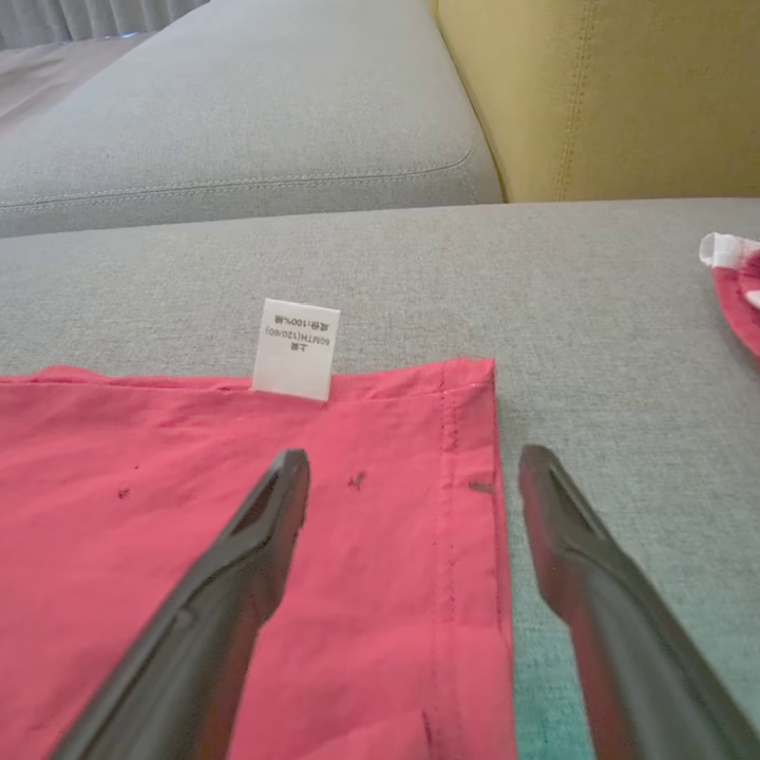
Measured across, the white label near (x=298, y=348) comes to 2.6 cm.
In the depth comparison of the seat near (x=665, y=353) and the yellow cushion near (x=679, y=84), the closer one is the seat.
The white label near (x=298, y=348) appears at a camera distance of 18.1 cm.
